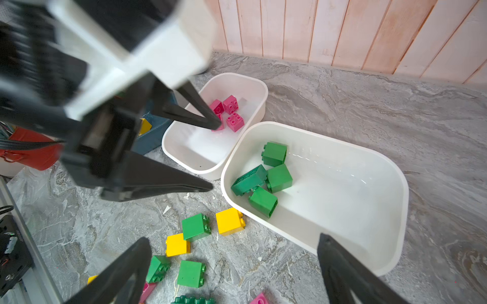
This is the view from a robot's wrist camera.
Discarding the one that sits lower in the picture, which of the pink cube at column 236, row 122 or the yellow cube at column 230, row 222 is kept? the pink cube
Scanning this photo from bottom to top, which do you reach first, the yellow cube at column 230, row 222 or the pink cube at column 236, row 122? the yellow cube
